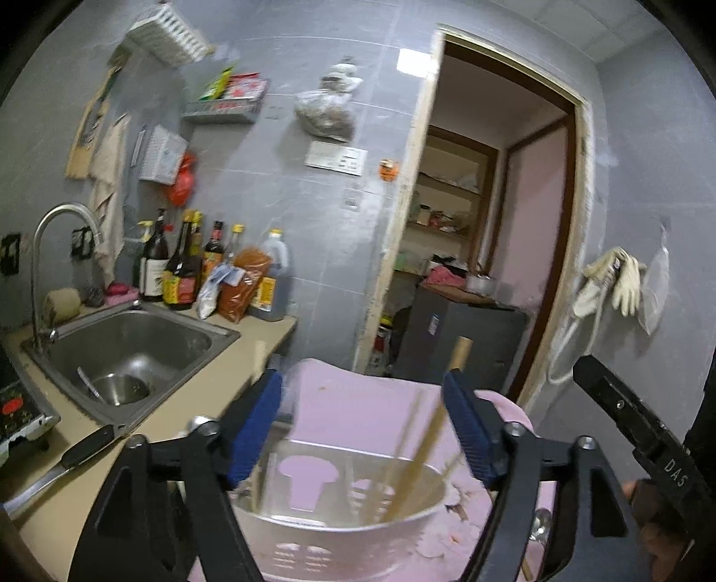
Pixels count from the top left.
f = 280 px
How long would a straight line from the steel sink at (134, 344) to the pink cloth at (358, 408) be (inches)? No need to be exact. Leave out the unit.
23
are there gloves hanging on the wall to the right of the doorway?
yes, some pale gloves are hanging there.
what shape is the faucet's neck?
a curved arch, like a hook
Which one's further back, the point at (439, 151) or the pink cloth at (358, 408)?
point at (439, 151)
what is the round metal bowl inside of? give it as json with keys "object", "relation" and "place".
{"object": "round metal bowl", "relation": "in", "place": "sink"}
